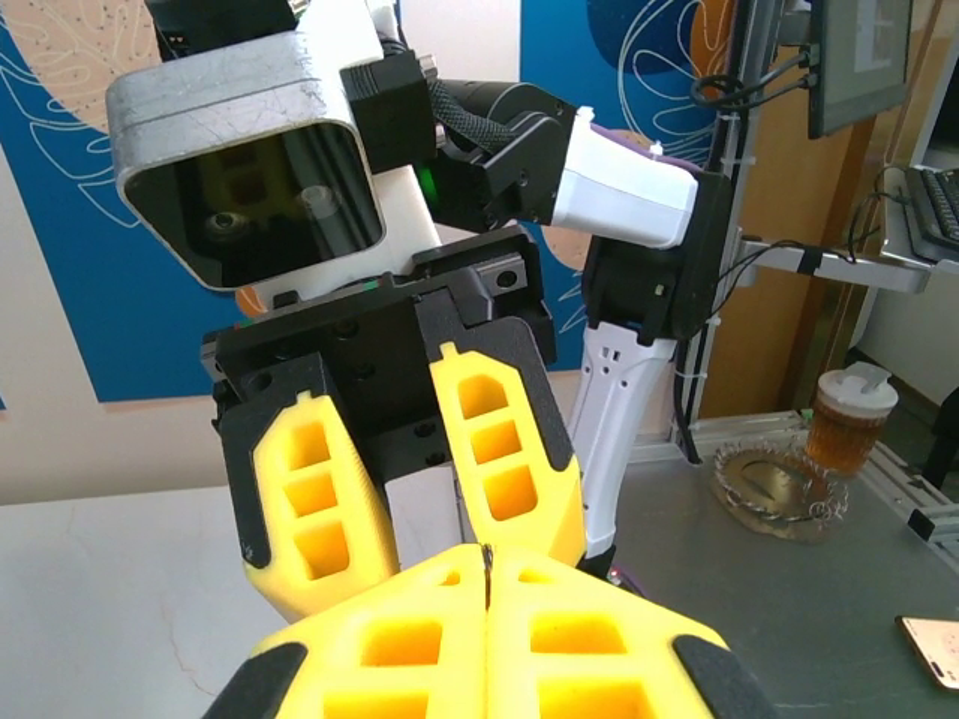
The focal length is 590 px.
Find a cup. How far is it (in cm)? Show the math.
Position in the image: (854, 405)
Opposite edges: (819, 463), (871, 365)
Apparent size = √((871 - 819)² + (463 - 365)²) = 111 px
Real size ≈ 14.8 cm
Depth = focal length · real size / apparent size = 590 · 14.8 / 111 = 78.7 cm
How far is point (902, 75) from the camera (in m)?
0.698
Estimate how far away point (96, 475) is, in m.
0.807
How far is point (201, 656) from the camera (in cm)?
57.8
